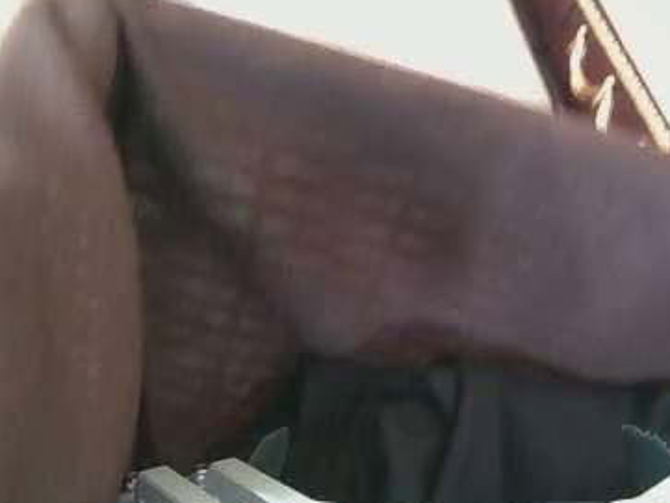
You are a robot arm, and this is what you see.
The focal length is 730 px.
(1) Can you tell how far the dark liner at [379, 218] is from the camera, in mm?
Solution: About 230 mm.
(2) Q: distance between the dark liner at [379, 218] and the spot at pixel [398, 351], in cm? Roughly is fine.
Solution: They're about 6 cm apart.
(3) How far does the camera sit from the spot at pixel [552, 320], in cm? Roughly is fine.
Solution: It's about 26 cm away.
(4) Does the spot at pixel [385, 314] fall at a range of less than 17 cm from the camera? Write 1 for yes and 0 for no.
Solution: 0
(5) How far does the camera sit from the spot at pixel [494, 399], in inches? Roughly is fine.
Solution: I'd estimate 11 in.
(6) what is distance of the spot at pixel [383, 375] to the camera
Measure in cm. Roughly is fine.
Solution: Maybe 28 cm.
